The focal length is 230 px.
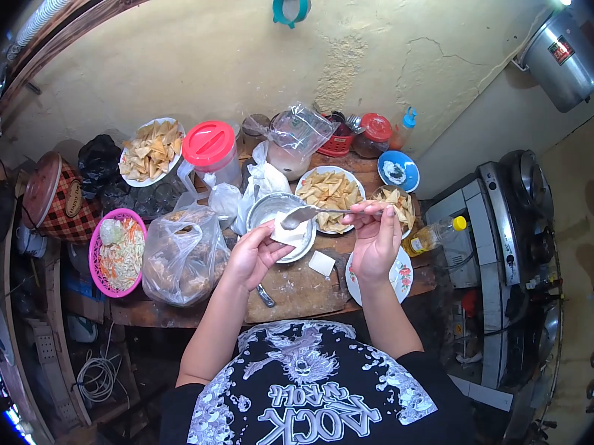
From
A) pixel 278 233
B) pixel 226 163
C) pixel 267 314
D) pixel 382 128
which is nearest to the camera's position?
pixel 278 233

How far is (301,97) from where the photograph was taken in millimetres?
586

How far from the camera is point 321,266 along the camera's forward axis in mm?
618

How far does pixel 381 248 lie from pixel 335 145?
0.505 m

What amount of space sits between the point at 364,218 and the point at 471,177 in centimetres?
125.6

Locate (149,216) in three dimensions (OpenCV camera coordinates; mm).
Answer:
(-494, -22, 653)

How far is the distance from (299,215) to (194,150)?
312 millimetres

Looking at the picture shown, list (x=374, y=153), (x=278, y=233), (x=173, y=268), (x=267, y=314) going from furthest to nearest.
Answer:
(x=374, y=153) → (x=267, y=314) → (x=173, y=268) → (x=278, y=233)

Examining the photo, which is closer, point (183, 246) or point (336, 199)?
point (183, 246)

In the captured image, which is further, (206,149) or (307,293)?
(307,293)

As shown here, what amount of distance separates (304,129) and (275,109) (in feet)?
0.615

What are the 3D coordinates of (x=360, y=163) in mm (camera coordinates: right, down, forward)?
(219, -205, 753)

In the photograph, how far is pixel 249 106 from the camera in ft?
2.021

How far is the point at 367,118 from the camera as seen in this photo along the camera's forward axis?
644 mm

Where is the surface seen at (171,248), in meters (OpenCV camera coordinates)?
(-0.282, 0.057, 0.458)

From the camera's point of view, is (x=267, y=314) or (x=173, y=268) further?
(x=267, y=314)

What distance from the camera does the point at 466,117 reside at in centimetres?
63.2

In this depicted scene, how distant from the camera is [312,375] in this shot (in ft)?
0.803

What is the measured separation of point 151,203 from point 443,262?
1.844m

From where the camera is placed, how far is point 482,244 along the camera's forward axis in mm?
1008

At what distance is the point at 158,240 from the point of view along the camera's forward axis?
0.472m

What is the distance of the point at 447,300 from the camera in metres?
1.443

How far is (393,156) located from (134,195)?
888 millimetres
